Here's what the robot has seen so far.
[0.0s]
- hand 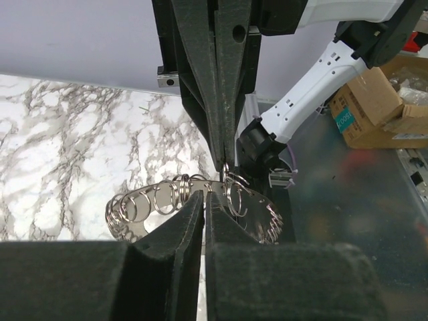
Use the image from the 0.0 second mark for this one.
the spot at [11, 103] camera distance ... 632 millimeters.
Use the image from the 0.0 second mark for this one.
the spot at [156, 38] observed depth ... 672 millimeters.
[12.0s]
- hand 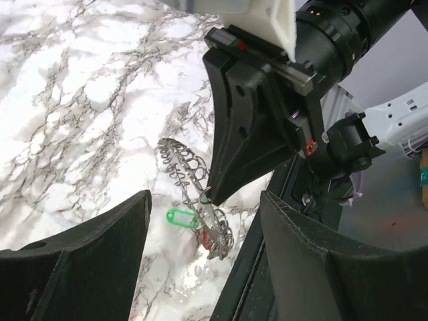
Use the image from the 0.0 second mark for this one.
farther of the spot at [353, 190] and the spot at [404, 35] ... The spot at [353, 190].
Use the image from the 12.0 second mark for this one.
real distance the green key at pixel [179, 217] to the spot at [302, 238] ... 325 millimeters.
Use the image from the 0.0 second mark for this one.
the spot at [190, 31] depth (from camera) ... 150 millimeters.
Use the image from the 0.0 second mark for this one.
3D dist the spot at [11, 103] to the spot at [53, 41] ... 191 millimeters.
